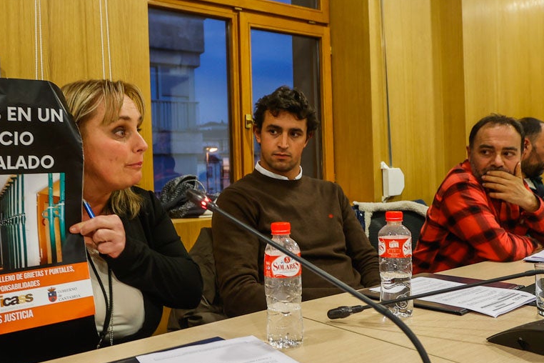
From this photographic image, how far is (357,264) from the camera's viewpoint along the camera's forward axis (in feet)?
6.96

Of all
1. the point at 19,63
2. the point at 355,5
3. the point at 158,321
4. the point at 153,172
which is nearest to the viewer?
the point at 158,321

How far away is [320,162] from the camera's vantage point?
3.50 meters

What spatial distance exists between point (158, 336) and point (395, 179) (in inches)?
99.5

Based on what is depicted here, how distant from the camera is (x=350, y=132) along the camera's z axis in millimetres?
3420

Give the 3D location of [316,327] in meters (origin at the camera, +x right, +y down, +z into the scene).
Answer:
(0.09, 0.30, 1.10)

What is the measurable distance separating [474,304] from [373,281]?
83cm

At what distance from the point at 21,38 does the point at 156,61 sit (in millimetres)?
900

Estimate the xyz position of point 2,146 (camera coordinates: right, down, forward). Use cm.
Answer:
(-47, -6, 89)

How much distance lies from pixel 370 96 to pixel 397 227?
7.04ft

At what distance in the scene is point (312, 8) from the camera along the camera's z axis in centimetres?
343

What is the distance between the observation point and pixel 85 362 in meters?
0.89

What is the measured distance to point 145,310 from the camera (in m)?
1.32

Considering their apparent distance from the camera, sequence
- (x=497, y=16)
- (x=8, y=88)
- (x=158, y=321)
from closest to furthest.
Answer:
(x=8, y=88), (x=158, y=321), (x=497, y=16)

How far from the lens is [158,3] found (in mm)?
2683

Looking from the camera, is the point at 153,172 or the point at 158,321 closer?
the point at 158,321

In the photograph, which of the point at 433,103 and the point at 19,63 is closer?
the point at 19,63

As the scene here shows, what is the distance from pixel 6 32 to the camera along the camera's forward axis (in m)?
1.94

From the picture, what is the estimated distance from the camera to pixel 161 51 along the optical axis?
111 inches

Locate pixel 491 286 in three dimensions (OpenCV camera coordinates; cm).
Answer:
(56, 27, 143)

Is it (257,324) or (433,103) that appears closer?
(257,324)

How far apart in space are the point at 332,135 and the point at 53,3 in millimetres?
1984

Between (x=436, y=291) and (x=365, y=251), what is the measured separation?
0.86 meters
